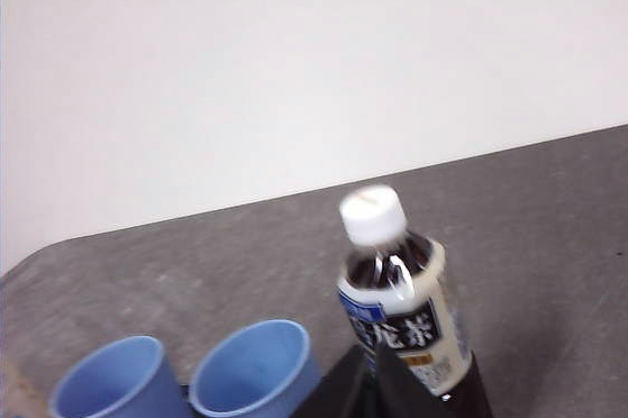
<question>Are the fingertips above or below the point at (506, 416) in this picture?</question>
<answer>above</answer>
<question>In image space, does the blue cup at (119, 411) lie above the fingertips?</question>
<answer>no</answer>
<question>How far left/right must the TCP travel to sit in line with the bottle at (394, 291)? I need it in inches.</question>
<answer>0.5 in right</answer>
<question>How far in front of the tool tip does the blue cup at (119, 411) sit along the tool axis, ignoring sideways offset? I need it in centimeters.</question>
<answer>17.5 cm</answer>
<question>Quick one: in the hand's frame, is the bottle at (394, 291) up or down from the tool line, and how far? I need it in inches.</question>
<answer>1.7 in down</answer>
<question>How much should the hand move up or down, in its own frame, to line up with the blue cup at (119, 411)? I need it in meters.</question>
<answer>0.162 m down</answer>
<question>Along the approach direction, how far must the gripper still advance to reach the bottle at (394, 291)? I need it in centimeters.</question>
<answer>11.9 cm</answer>
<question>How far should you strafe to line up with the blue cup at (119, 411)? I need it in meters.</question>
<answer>0.168 m left</answer>
